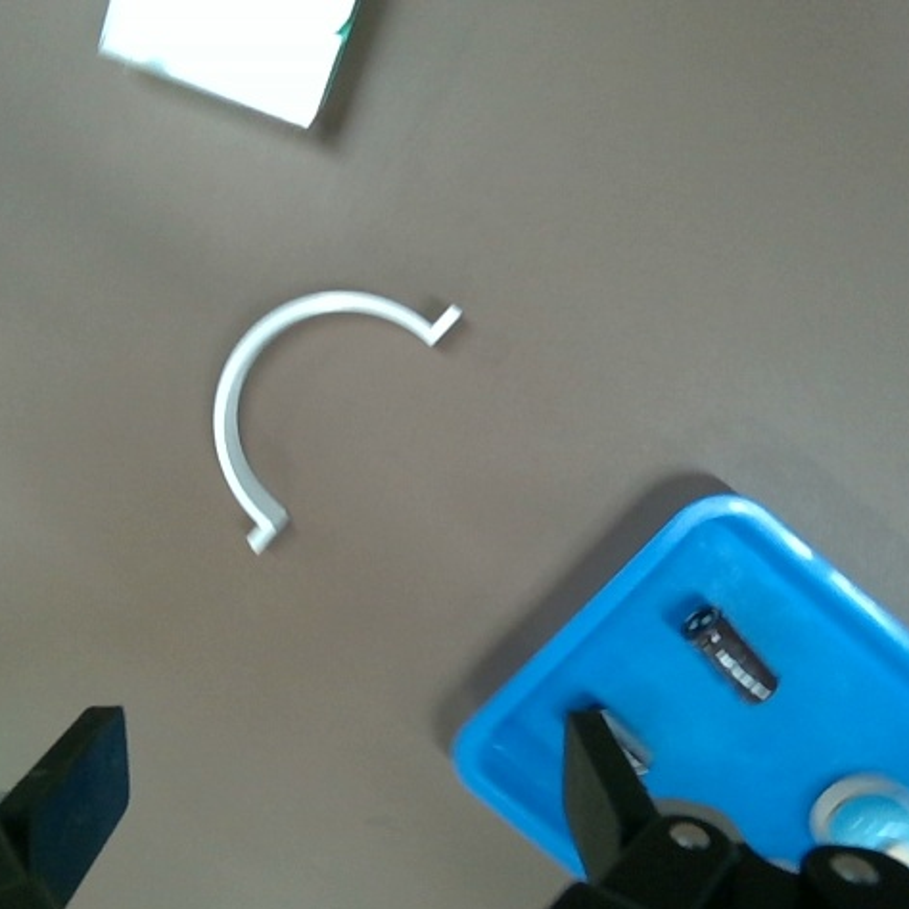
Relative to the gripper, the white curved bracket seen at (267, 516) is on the left.
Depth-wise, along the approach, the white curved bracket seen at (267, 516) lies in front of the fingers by 31.9 cm.
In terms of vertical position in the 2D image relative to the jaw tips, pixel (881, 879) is further down.
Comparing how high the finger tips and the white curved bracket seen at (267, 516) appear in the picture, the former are lower.
